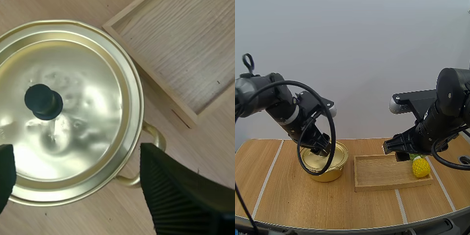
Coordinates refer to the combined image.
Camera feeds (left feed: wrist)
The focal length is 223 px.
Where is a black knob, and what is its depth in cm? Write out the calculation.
Location: (44, 101)
Edge pixels: (33, 112), (54, 91)
Size in the image = √((54 − 33)² + (112 − 91)²) = 30 px
True size ≈ 2.4 cm
Distance = focal length × true size ÷ size in the image = 223 × 2.4 ÷ 30 = 17.8 cm
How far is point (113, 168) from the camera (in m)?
0.182
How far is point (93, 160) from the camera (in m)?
0.190
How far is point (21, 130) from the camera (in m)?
0.197
